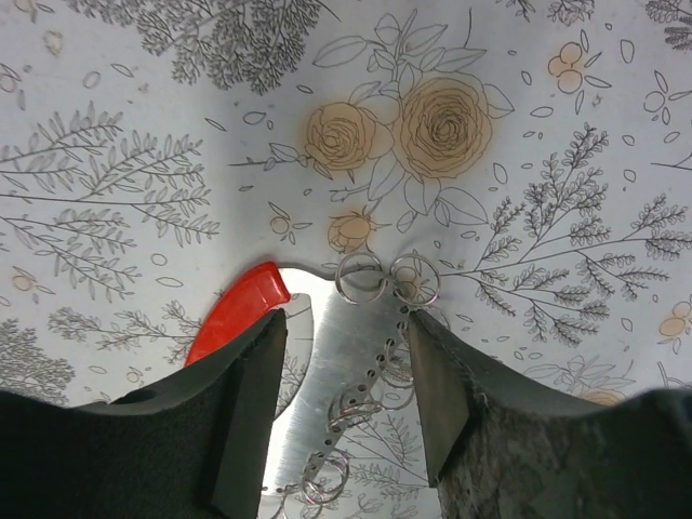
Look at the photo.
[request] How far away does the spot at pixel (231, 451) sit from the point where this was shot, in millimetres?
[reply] 82 mm or so.
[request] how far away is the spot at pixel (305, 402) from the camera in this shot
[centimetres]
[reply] The depth is 21.8 cm.
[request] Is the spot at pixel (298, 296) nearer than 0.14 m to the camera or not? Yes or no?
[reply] No
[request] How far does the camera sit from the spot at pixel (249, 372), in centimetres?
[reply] Estimated at 9.5 cm.
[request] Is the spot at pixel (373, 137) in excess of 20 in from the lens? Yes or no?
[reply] No
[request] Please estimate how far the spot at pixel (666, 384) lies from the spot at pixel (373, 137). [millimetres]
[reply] It's about 207 mm.
